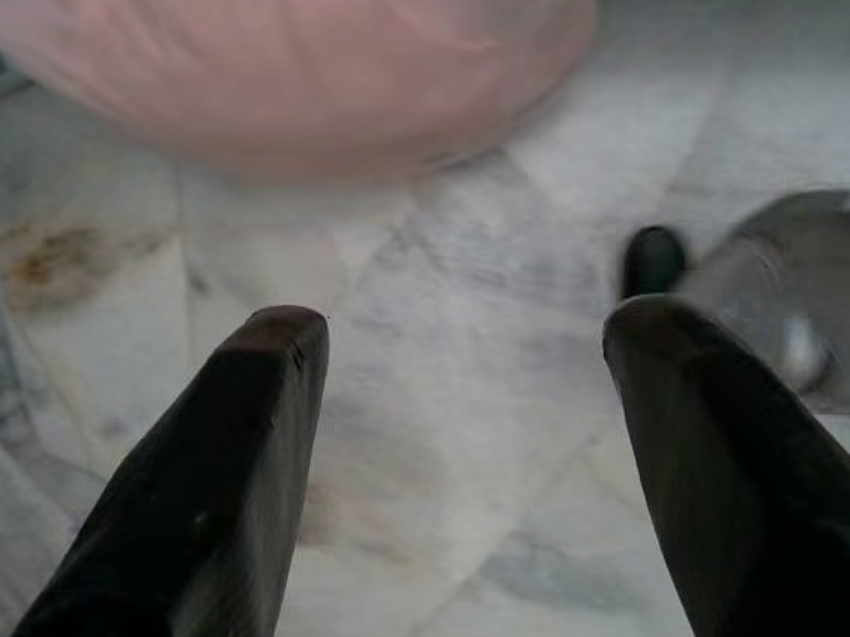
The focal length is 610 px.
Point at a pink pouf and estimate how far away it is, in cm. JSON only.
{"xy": [262, 54], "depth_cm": 36.6}
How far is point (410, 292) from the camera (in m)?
0.67
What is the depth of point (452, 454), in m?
0.69
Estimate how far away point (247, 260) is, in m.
0.69
